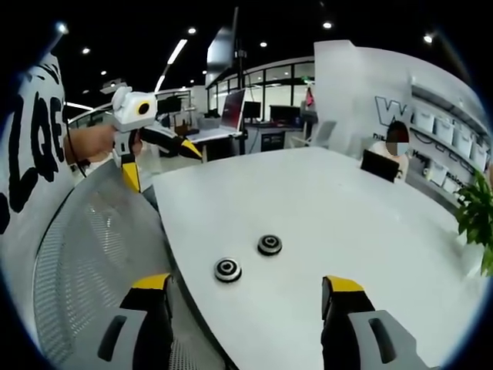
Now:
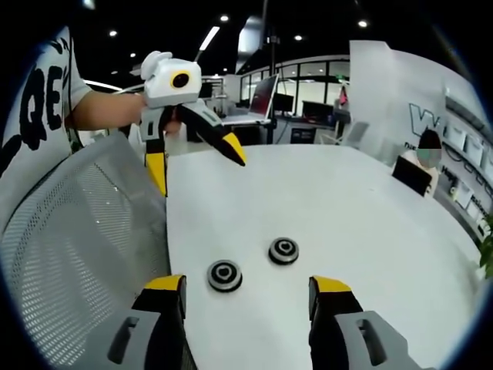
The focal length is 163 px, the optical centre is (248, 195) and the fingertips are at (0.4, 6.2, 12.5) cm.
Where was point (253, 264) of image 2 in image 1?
[247, 258]
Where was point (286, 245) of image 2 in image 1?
[271, 240]
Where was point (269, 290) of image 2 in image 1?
[264, 276]
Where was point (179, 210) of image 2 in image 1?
[173, 221]
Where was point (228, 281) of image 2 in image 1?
[231, 273]
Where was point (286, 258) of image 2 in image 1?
[272, 250]
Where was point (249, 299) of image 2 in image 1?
[250, 287]
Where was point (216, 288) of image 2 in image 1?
[221, 280]
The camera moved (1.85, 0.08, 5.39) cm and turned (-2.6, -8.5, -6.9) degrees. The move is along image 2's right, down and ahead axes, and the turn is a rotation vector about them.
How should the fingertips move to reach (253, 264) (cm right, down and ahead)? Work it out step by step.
Match in image 1: (247, 258)
Lens distortion: small
Corrected for the turn = (247, 258) rotated by (2.6, 8.5, 6.9) degrees = (264, 251)
Shift in y = 251 - 264 = -13 px
Pixels from centre = 251 - 195 = 56 px
Depth = (focal length * move down - pixels from centre * move ahead) / shift = (163 * 0.08 - 56 * 5.39) / (-13) = (13.04 - 301.84) / (-13) = -288.8 / (-13) = 22.2 cm
Right of the camera ~ 0.8 cm
Down from the camera ~ 9.9 cm
Offset = (right, down, depth) - fingertips = (0.8, 9.9, 22.2) - (0.4, 6.2, 12.5) = (0.4, 3.7, 9.7) cm
Between the fingers? no
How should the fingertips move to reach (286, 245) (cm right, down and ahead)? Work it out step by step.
Match in image 1: (271, 240)
Lens distortion: small
Corrected for the turn = (271, 240) rotated by (2.6, 8.5, 6.9) degrees = (291, 237)
Shift in y = 237 - 245 = -8 px, too small to triangulate
Depth ~ 22.1 cm
Right of the camera ~ 5.4 cm
Down from the camera ~ 7.1 cm
Offset = (right, down, depth) - fingertips = (5.4, 7.1, 22.1) - (0.4, 6.2, 12.5) = (5.0, 0.9, 9.6) cm
Between the fingers? no
